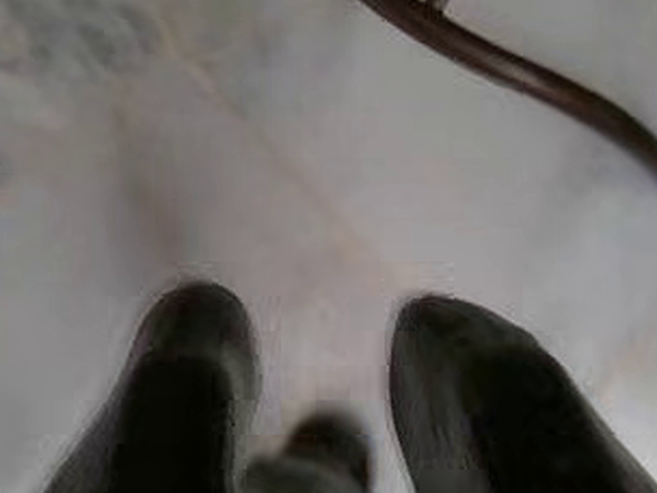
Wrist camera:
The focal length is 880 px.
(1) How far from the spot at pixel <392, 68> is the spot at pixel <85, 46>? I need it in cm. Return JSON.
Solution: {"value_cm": 24.6}
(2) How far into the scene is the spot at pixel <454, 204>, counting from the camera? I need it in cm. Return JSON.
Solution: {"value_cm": 66.3}
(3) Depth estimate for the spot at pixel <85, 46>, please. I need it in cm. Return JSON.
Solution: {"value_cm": 69.3}
